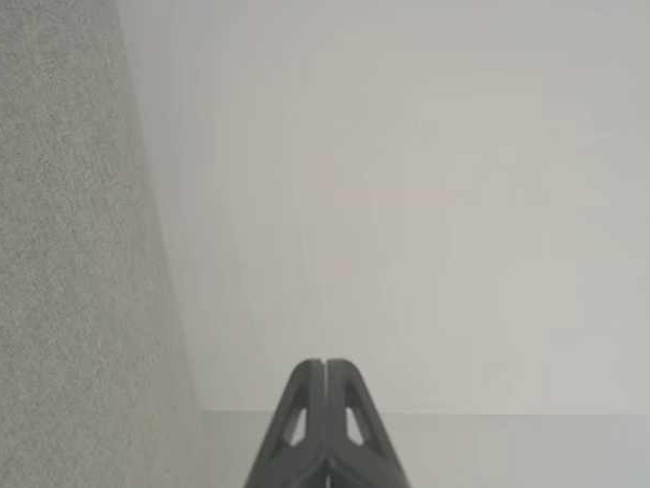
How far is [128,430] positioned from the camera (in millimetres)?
299

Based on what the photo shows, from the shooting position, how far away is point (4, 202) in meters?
0.200

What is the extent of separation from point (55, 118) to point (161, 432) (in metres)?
0.221

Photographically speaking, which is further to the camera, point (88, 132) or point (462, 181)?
point (462, 181)

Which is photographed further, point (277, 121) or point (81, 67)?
point (277, 121)

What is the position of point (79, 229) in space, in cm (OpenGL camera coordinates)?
(-11.8, 0.7, -25.6)

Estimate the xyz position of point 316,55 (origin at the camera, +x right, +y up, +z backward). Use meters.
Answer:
(-0.006, 0.130, -0.379)

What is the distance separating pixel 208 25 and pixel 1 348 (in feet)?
0.969

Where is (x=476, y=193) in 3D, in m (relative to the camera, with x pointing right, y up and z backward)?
(0.117, 0.039, -0.412)

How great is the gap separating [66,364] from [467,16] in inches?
12.42

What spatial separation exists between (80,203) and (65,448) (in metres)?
0.114

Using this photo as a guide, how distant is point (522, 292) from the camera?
449 mm

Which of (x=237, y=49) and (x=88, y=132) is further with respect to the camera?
(x=237, y=49)

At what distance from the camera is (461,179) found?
405 mm

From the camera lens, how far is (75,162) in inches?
10.12

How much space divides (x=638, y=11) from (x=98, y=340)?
0.380m

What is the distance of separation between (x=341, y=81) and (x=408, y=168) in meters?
0.080

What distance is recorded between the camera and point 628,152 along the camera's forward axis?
386 mm

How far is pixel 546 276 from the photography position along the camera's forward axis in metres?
0.438

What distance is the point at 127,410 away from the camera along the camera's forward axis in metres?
0.297

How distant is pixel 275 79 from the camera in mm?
394
